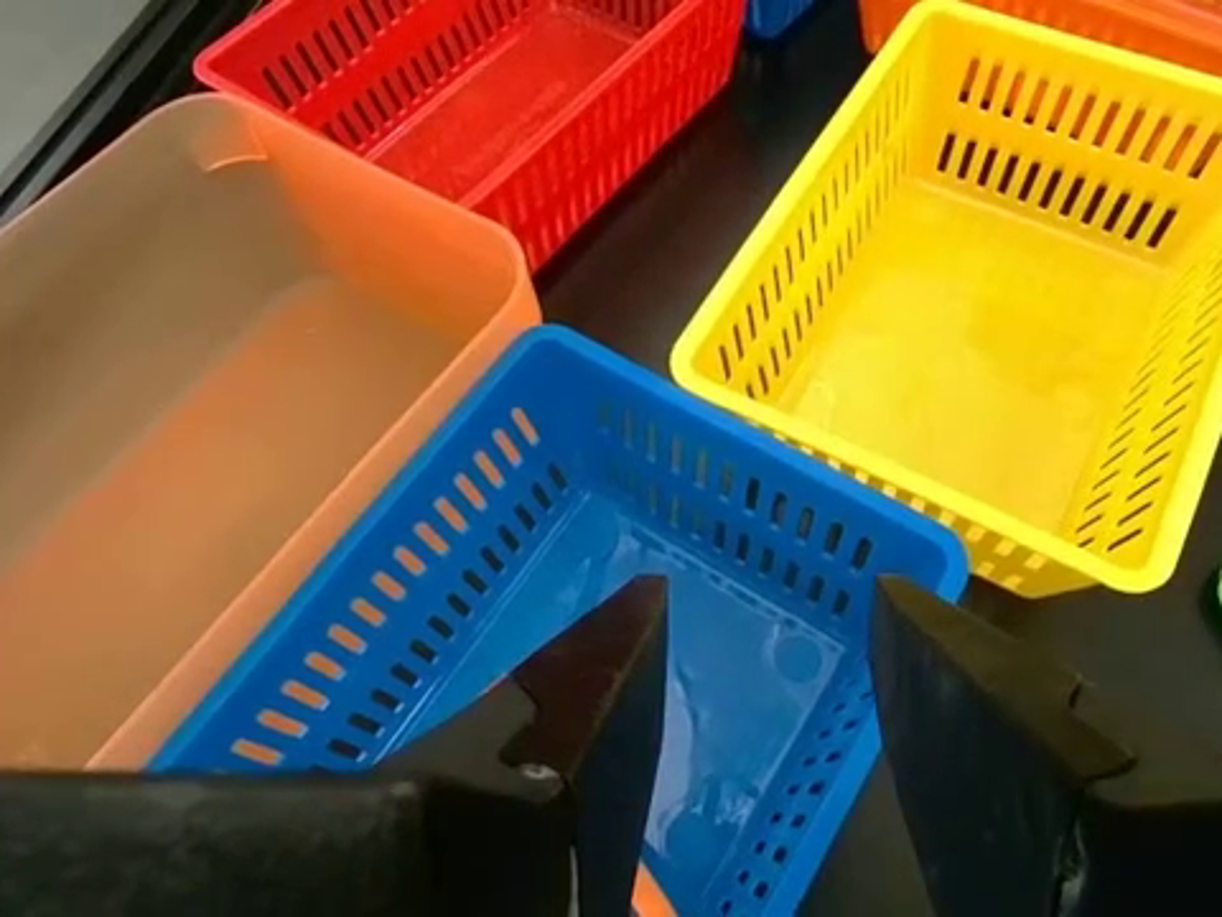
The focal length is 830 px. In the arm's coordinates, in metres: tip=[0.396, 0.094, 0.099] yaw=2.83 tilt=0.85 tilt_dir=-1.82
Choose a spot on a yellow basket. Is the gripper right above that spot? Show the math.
Yellow basket: pixel (978, 317)
Where the gripper would land: (771, 749)
Gap right in the picture ≈ 0.069 m
Gap up in the picture ≈ 0.126 m
Picture right, in the arm's axes = (cos(yaw), sin(yaw)) = (cos(2.83), sin(2.83)) = (-0.952, 0.307)
Picture up, in the arm's axes = (-sin(yaw), cos(yaw)) = (-0.307, -0.952)
Move = gap right * picture right + gap up * picture up = 0.069 * (-0.952, 0.307) + 0.126 * (-0.307, -0.952) = (-0.104, -0.099) m
Target = tip + move = (0.396, 0.094) + (-0.104, -0.099) = (0.292, -0.005) m
Distance to move = sqrt((-0.104)^2 + (-0.099)^2) = 0.144 m
Lined up (within 0.02 m)? 0.144 >= 0.02, so no
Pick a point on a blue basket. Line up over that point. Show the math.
Blue basket: pixel (586, 482)
Where the gripper would land: (771, 749)
Gap right in the picture ≈ -0.049 m
Gap up in the picture ≈ 0.070 m
Picture right, in the arm's axes = (cos(yaw), sin(yaw)) = (cos(2.83), sin(2.83)) = (-0.952, 0.307)
Picture up, in the arm's axes = (-sin(yaw), cos(yaw)) = (-0.307, -0.952)
Move = gap right * picture right + gap up * picture up = -0.049 * (-0.952, 0.307) + 0.070 * (-0.307, -0.952) = (0.025, -0.082) m
Target = tip + move = (0.396, 0.094) + (0.025, -0.082) = (0.421, 0.012) m
Distance to move = sqrt(0.025^2 + (-0.082)^2) = 0.086 m
Lined up already (within 0.02 m)? 0.086 >= 0.02, so no
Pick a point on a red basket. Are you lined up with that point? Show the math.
Red basket: pixel (515, 100)
Where the gripper would land: (771, 749)
Gap right in the picture ≈ -0.087 m
Gap up in the picture ≈ 0.232 m
Picture right, in the arm's axes = (cos(yaw), sin(yaw)) = (cos(2.83), sin(2.83)) = (-0.952, 0.307)
Picture up, in the arm's axes = (-sin(yaw), cos(yaw)) = (-0.307, -0.952)
Move = gap right * picture right + gap up * picture up = -0.087 * (-0.952, 0.307) + 0.232 * (-0.307, -0.952) = (0.012, -0.248) m
Target = tip + move = (0.396, 0.094) + (0.012, -0.248) = (0.408, -0.154) m
Distance to move = sqrt(0.012^2 + (-0.248)^2) = 0.248 m
Lined up (within 0.02 m)? 0.248 >= 0.02, so no
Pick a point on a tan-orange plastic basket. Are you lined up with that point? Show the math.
Tan-orange plastic basket: pixel (174, 370)
Where the gripper would land: (771, 749)
Gap right in the picture ≈ -0.179 m
Gap up in the picture ≈ 0.110 m
Picture right, in the arm's axes = (cos(yaw), sin(yaw)) = (cos(2.83), sin(2.83)) = (-0.952, 0.307)
Picture up, in the arm's axes = (-sin(yaw), cos(yaw)) = (-0.307, -0.952)
Move = gap right * picture right + gap up * picture up = -0.179 * (-0.952, 0.307) + 0.110 * (-0.307, -0.952) = (0.137, -0.160) m
Target = tip + move = (0.396, 0.094) + (0.137, -0.160) = (0.533, -0.066) m
Distance to move = sqrt(0.137^2 + (-0.160)^2) = 0.211 m
Lined up (within 0.02 m)? 0.211 >= 0.02, so no
